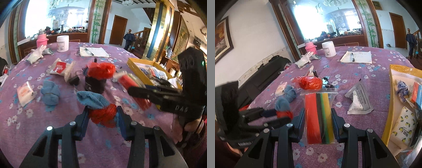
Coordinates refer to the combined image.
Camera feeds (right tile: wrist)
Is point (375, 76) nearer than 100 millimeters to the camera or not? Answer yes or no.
No
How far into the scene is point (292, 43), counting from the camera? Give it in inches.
59.3 inches
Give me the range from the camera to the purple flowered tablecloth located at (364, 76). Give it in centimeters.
24.8 centimeters
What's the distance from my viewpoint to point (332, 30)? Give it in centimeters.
105.6 centimeters
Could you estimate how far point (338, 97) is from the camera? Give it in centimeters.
21.6 centimeters
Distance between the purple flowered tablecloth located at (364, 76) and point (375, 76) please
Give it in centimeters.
4.5 centimeters
